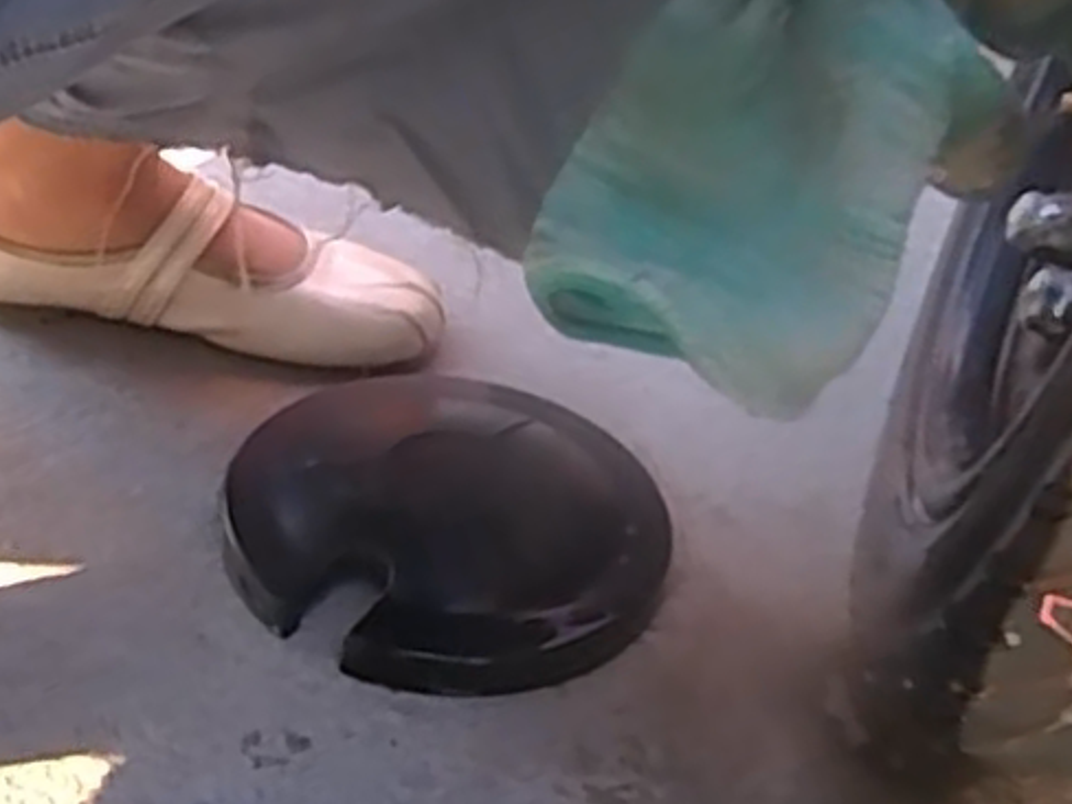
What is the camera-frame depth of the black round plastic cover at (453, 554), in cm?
52.1
